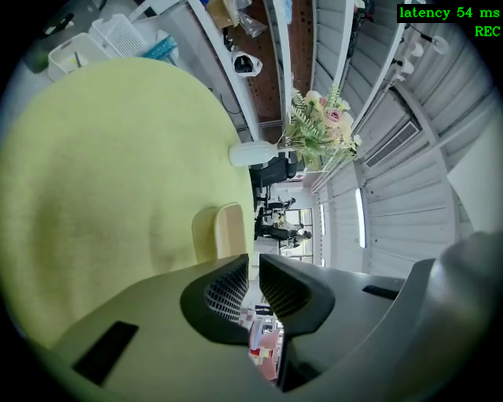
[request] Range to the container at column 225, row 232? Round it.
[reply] About 26 cm.
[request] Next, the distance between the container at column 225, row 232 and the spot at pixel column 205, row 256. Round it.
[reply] Best guess: 11 cm.
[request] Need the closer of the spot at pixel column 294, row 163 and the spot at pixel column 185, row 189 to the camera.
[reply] The spot at pixel column 185, row 189 is nearer.
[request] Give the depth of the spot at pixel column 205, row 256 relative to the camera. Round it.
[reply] Approximately 16 cm.
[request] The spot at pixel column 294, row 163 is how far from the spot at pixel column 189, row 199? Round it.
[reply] Approximately 180 cm.
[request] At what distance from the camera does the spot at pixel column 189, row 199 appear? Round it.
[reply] 17 cm from the camera.
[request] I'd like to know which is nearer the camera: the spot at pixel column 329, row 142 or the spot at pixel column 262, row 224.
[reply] Looks like the spot at pixel column 329, row 142.
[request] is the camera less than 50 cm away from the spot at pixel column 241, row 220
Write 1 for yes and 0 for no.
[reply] 1
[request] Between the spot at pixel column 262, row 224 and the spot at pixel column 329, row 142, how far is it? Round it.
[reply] Around 236 cm.
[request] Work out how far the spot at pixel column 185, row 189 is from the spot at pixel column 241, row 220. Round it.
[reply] About 14 cm, straight-line.
